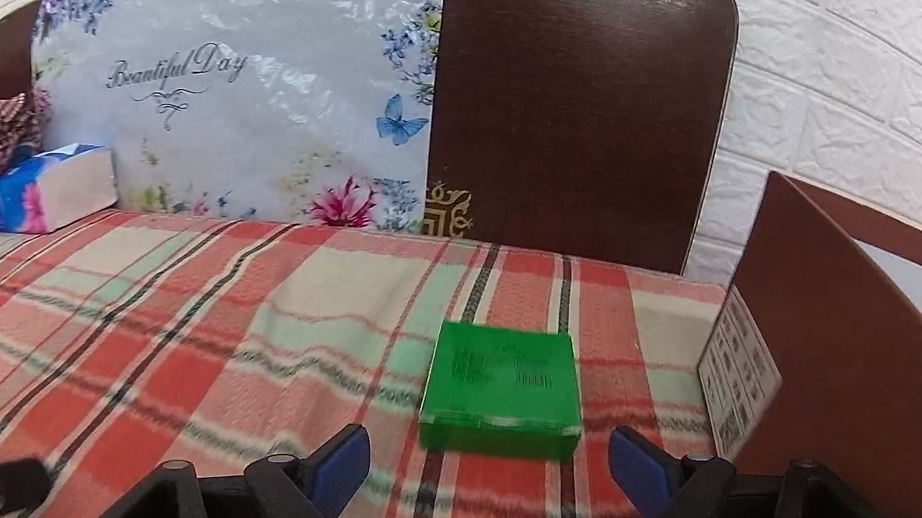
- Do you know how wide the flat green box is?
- around 5.9 centimeters
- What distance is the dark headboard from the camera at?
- around 30.7 centimeters
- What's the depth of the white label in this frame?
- around 17.4 centimeters
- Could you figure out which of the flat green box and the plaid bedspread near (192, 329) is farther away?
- the plaid bedspread
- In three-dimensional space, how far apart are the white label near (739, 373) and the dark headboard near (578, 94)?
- around 22.4 centimeters
